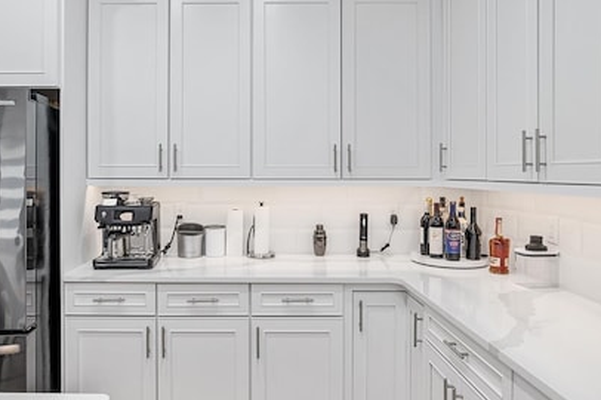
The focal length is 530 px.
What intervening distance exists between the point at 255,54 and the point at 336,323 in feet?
5.13

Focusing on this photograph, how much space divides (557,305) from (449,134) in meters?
1.12

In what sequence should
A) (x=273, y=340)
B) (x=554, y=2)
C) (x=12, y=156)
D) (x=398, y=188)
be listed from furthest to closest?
(x=398, y=188), (x=273, y=340), (x=12, y=156), (x=554, y=2)

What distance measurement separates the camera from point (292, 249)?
3.42m

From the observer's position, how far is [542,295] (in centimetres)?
237

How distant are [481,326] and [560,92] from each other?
2.77 ft

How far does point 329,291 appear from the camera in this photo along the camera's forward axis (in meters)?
2.80

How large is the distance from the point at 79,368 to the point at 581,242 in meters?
2.45

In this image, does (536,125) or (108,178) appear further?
(108,178)

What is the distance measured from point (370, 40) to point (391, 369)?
182 cm

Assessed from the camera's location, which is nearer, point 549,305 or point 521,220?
point 549,305

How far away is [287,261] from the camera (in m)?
3.19

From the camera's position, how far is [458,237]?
3058 millimetres

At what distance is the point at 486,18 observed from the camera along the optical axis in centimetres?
244

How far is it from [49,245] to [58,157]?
0.45 metres

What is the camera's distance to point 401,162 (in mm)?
3122

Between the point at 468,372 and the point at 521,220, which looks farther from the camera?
the point at 521,220

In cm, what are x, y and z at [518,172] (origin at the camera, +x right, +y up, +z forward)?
(86, 11, 217)

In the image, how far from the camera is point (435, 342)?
234 centimetres

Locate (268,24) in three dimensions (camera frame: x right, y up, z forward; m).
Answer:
(-0.19, 1.02, 2.98)

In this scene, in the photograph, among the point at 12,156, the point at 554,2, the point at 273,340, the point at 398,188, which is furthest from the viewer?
the point at 398,188

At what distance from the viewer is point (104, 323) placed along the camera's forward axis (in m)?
2.70

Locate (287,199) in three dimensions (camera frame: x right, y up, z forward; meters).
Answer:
(-0.09, 0.01, 3.41)
